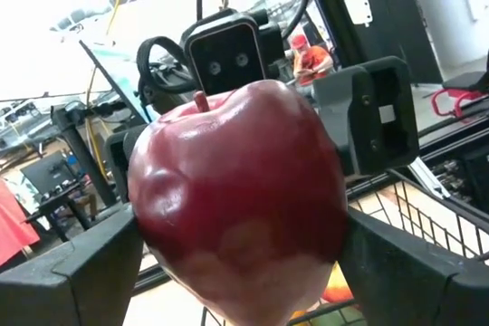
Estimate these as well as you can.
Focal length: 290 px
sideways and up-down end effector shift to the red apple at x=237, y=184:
Left 0.3 cm, up 2.4 cm.
